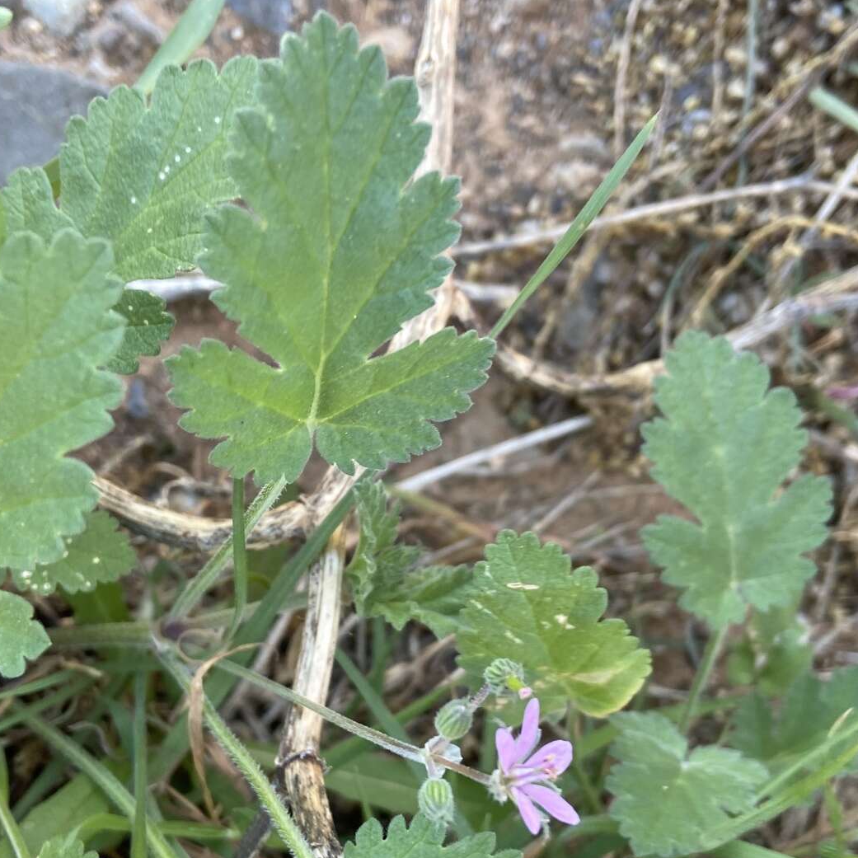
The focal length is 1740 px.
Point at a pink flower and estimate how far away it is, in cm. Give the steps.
Pixel: (532, 772)
Edge pixels: (527, 701), (541, 830)
Span in pixels = sqrt((541 - 527)^2 + (830 - 701)^2) = 130 px
Real span: about 1.4 cm
Distance = focal length * real span / span in pixels = 1740 * 1.4 / 130 = 18.7 cm
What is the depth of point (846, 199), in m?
0.256
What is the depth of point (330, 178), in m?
0.178
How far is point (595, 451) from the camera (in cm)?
26.6
